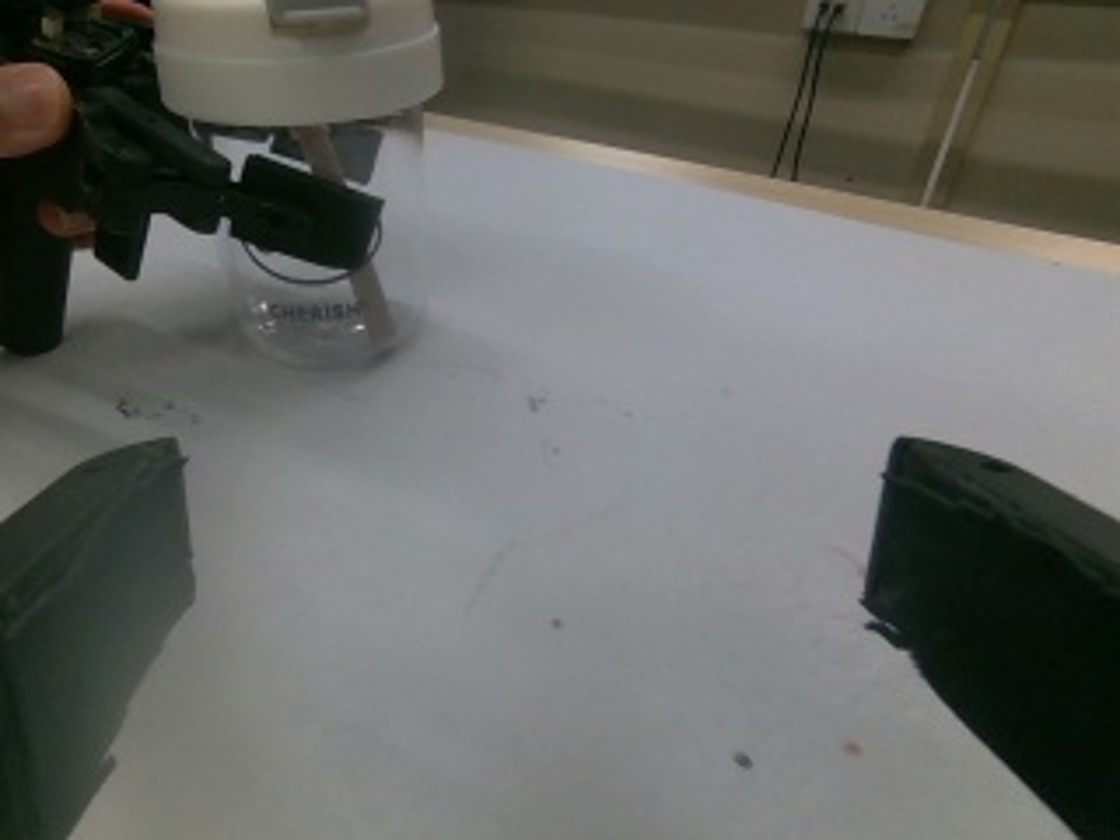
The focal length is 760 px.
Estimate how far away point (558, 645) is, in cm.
16.9
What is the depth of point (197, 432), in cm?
23.6
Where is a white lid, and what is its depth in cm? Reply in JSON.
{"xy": [267, 61], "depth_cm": 19.0}
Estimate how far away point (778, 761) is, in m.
0.15
